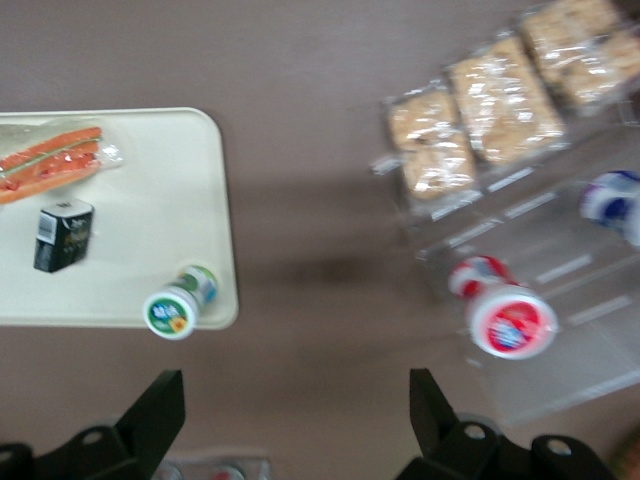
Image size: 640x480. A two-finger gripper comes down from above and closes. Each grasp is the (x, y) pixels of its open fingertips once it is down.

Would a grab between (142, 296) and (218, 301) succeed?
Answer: Yes

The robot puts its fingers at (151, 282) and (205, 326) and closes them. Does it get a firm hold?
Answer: Yes

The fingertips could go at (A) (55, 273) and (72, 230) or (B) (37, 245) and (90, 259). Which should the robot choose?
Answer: B

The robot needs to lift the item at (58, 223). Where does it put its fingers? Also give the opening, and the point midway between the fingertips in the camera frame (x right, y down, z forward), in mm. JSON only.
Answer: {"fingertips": [[34, 238], [84, 279]], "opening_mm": 74, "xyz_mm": [-317, 23, 457]}

